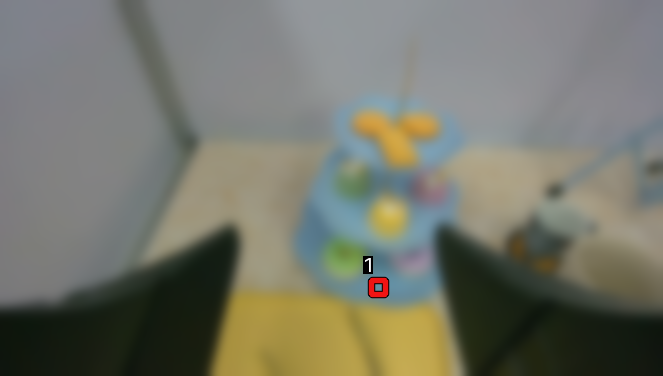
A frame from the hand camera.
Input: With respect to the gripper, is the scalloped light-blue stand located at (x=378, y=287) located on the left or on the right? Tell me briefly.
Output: Right, judging by the image.
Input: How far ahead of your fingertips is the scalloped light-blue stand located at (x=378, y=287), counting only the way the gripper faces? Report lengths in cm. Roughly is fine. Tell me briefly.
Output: I'd say 12 cm.
